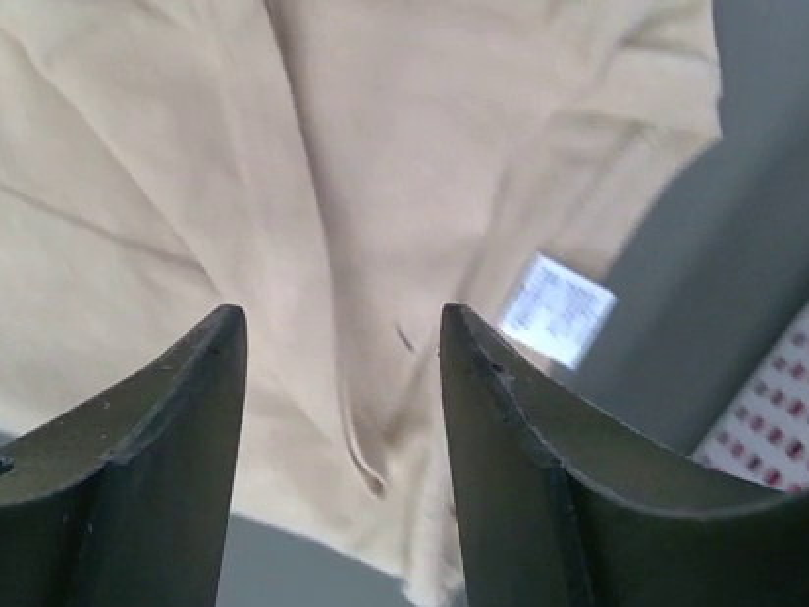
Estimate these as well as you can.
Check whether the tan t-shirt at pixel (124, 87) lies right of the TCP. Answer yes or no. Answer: no
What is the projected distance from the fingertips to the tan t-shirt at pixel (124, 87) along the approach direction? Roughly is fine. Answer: The tan t-shirt at pixel (124, 87): 0.11 m.
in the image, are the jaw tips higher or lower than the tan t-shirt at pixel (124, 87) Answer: In the image, the jaw tips appear lower than the tan t-shirt at pixel (124, 87).
